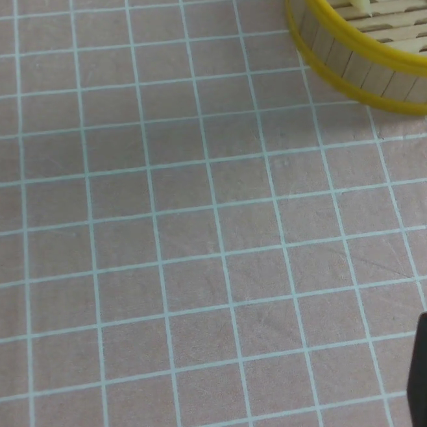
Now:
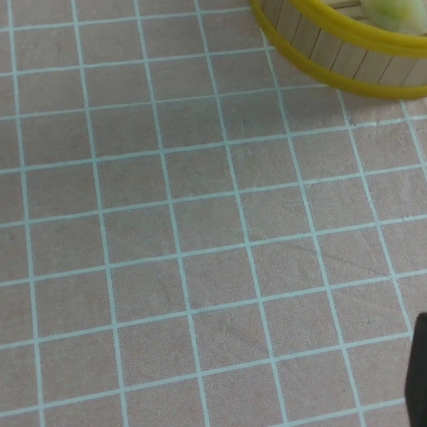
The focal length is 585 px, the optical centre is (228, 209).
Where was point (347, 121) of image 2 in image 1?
[376, 135]
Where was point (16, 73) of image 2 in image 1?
[80, 90]
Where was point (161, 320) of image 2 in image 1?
[206, 311]
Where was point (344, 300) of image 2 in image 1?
[371, 298]
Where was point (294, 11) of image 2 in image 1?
[330, 36]
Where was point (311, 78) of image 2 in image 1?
[343, 95]
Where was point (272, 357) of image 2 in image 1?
[305, 347]
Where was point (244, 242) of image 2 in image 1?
[281, 243]
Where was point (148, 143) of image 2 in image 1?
[196, 153]
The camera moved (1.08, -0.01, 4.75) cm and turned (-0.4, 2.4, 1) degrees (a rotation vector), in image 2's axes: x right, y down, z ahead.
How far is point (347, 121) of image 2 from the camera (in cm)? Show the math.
Match in image 1: (376, 135)
Lens distortion: small
With the camera's turn undone = (376, 135) rotated by (0.4, -2.4, -1) degrees = (349, 129)
Parallax in y = 129 - 121 = 8 px, too small to triangulate
Depth by eye ~ 45.3 cm
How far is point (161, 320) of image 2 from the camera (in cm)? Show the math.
Match in image 1: (206, 311)
Lens distortion: small
With the camera's turn undone = (206, 311) rotated by (0.4, -2.4, -1) degrees = (183, 308)
Parallax in x = 183 - 161 = 22 px
Pixels from centre = 183 - 228 = -45 px
Depth = (focal length * move right - pixels from centre * move ahead) / parallax = (585 * 1.08 - (-45) * 4.75) / 22 = (631.8 - (-213.75)) / 22 = 845.55 / 22 = 38.4 cm
